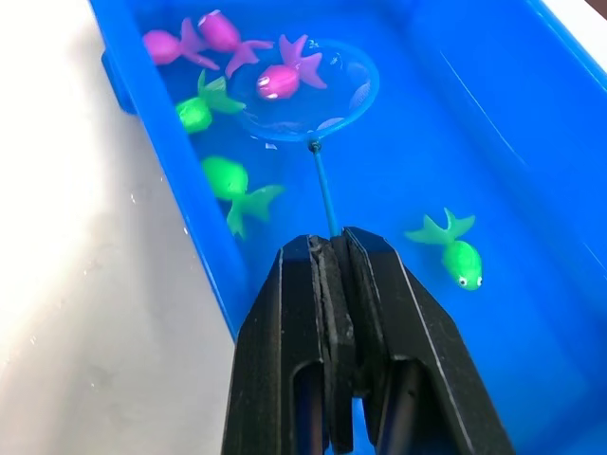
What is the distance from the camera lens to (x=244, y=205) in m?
0.166

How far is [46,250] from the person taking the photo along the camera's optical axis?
16.4cm

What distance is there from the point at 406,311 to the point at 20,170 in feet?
0.649

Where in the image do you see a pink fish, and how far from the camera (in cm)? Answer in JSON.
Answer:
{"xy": [279, 81], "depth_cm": 17.5}

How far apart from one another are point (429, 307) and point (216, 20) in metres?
0.183

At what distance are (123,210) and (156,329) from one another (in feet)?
0.198

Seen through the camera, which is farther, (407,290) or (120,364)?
(120,364)

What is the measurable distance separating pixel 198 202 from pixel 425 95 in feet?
0.558

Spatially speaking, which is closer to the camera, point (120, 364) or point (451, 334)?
point (451, 334)

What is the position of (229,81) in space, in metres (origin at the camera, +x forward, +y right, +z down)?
(0.187, -0.038, -0.073)

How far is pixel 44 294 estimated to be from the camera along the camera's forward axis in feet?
0.513

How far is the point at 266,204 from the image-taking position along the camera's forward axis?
0.168 metres

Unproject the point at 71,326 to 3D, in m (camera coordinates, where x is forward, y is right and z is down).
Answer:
(0.153, -0.097, 0.043)

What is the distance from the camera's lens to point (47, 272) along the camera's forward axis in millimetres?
160

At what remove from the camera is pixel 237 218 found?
0.164 m

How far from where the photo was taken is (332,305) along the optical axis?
2.63 inches

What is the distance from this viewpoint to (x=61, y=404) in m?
0.141

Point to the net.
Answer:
(308, 91)
